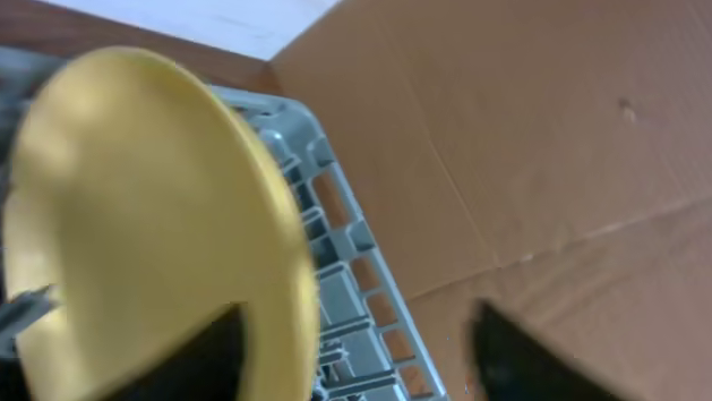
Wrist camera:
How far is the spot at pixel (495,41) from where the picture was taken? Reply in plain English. About 412 mm from the camera.
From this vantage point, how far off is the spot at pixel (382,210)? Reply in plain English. About 499 mm from the camera.
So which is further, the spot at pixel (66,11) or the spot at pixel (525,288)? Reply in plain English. The spot at pixel (525,288), by depth.
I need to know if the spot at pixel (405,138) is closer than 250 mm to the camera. No
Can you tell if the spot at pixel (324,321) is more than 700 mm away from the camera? No
